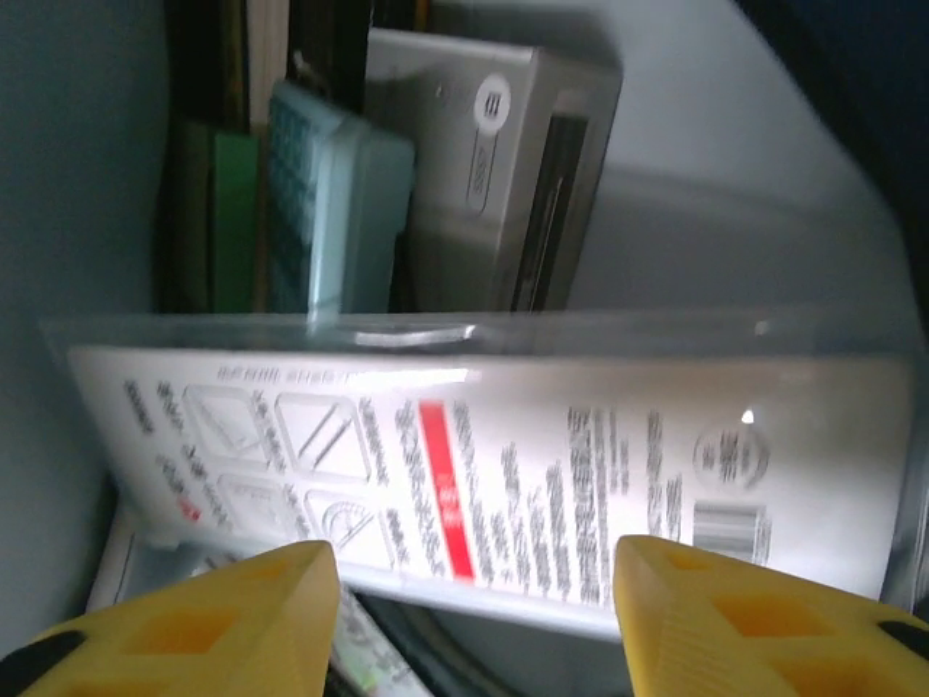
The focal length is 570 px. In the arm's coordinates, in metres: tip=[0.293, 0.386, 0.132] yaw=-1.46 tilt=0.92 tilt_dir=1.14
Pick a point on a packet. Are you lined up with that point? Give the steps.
Packet: pixel (481, 479)
Going straight down, the gripper lands at: (615, 512)
Gap right in the picture ≈ -0.027 m
Gap up in the picture ≈ 0.005 m
Picture right, in the arm's axes = (cos(yaw), sin(yaw)) = (cos(-1.46), sin(-1.46)) = (0.111, -0.994)
Picture up, in the arm's axes = (-sin(yaw), cos(yaw)) = (0.994, 0.111)
Move = gap right · picture right + gap up · picture up = -0.027 · (0.111, -0.994) + 0.005 · (0.994, 0.111) = (0.002, 0.027) m
Goal = tip + move = (0.293, 0.386) + (0.002, 0.027) = (0.295, 0.413) m
Distance to move = √(0.002² + 0.027²) = 0.027 m
Lined up (within 0.02 m)? 0.027 ≥ 0.02, so no
